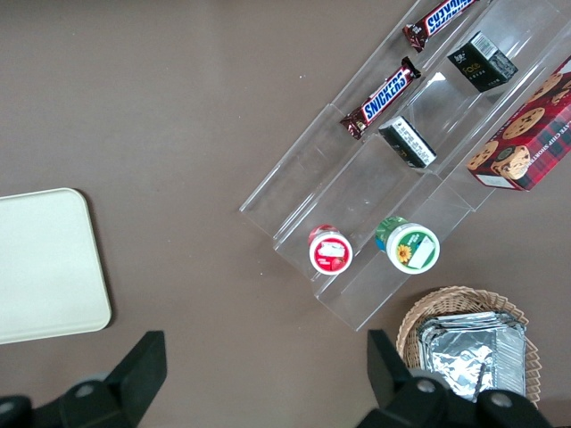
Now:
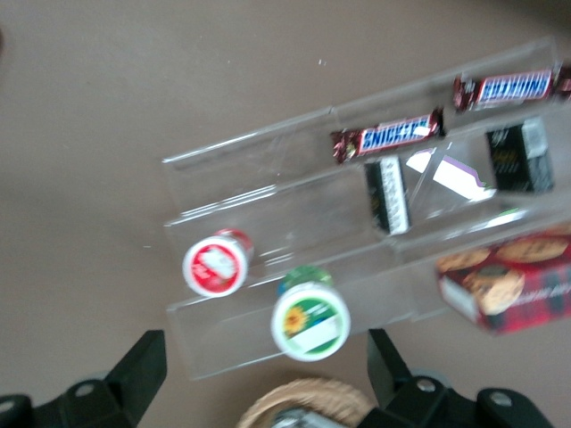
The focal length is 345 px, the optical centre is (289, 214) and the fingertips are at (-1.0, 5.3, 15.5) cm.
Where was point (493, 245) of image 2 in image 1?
[497, 132]
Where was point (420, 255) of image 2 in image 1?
[453, 166]
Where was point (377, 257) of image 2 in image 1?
[426, 185]
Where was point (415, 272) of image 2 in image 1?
[455, 179]
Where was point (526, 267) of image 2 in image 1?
[525, 137]
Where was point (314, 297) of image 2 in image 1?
[407, 233]
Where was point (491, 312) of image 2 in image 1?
[519, 176]
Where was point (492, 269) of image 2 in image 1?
[505, 151]
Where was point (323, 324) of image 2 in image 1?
[421, 244]
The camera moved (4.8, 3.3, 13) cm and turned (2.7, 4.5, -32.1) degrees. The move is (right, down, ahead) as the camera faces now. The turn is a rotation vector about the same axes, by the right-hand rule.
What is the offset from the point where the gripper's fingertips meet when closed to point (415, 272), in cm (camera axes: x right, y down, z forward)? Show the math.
Match in image 1: (455, 179)
Lens distortion: small
Corrected for the turn = (455, 179) rotated by (-2.7, -4.5, 32.1) degrees = (414, 279)
Parallax in y = 279 - 272 = 7 px, too small to triangulate
Depth ≈ 33.6 cm
Right of the camera = (x - centre x) · depth / focal length = (415 - 289) · 33.6 / 345 = 12.3 cm
Down from the camera = (y - centre y) · depth / focal length = (272 - 214) · 33.6 / 345 = 5.6 cm
Offset = (right, down, depth) - fingertips = (12.3, 5.6, 33.6) - (-1.0, 5.3, 15.5) = (13.3, 0.3, 18.1) cm
If I closed now, would that point be between the fingertips? no
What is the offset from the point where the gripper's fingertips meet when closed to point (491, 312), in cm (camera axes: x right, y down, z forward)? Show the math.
Match in image 1: (519, 176)
Lens distortion: small, but the shift is too small to rely on once the turn is undone
Depth ≈ 25.3 cm
Right of the camera = (x - centre x) · depth / focal length = (491 - 289) · 25.3 / 345 = 14.8 cm
Down from the camera = (y - centre y) · depth / focal length = (312 - 214) · 25.3 / 345 = 7.2 cm
Offset = (right, down, depth) - fingertips = (14.8, 7.2, 25.3) - (-1.0, 5.3, 15.5) = (15.8, 1.9, 9.8) cm
If I closed now, would that point be between the fingertips? no
